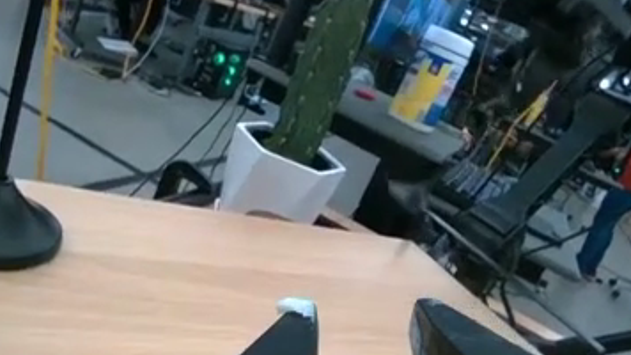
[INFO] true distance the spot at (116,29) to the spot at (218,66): 0.87 m
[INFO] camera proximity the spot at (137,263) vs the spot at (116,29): the spot at (137,263)
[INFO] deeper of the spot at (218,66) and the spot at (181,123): the spot at (218,66)
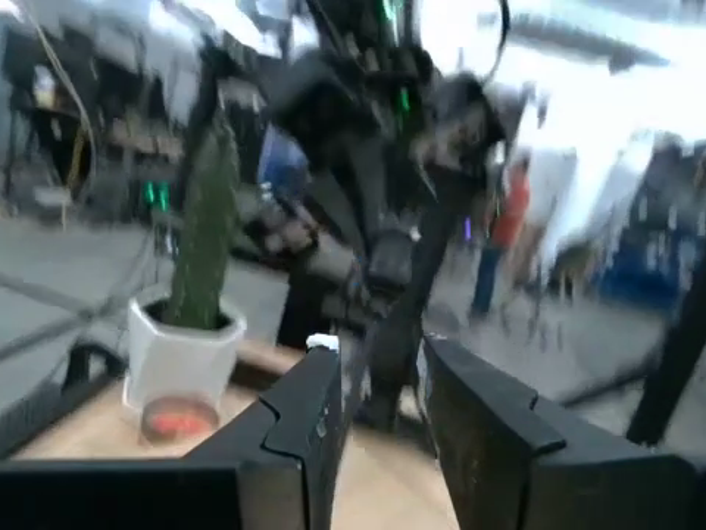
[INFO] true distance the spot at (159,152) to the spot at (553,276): 3.91 m
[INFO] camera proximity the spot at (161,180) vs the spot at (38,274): the spot at (38,274)
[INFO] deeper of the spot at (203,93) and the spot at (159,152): the spot at (159,152)
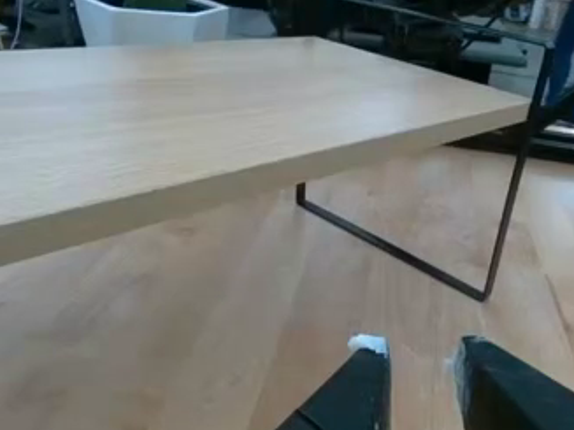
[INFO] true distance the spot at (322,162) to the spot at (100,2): 0.43 m
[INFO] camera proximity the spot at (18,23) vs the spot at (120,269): the spot at (120,269)
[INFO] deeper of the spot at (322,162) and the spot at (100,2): the spot at (100,2)
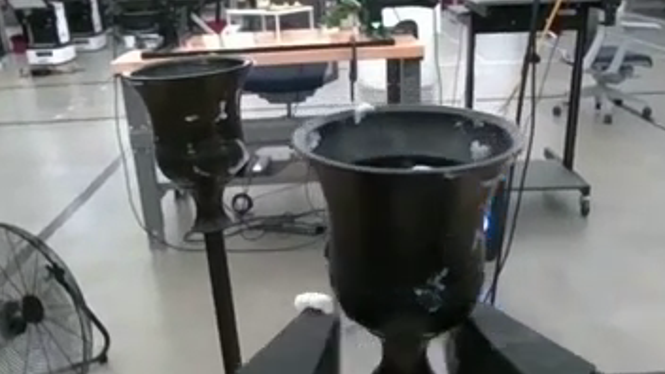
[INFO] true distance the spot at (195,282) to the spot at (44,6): 4.58 m
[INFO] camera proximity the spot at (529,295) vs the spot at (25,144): the spot at (529,295)
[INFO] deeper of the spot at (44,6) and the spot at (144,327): the spot at (44,6)
